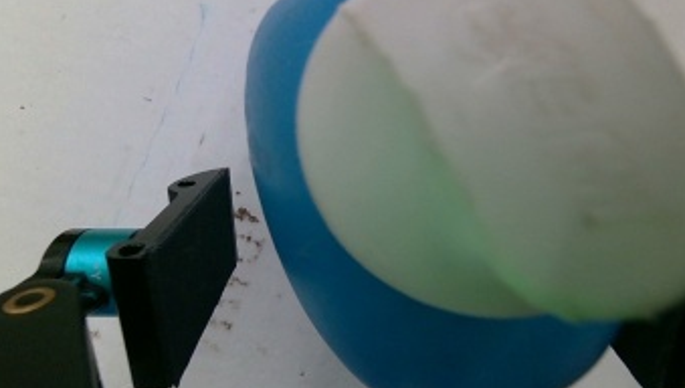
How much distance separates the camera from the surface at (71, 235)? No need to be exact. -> 84 millimeters
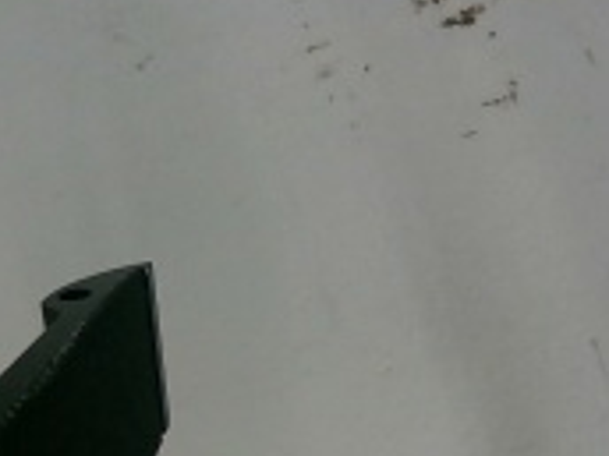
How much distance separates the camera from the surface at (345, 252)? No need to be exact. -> 271 millimeters
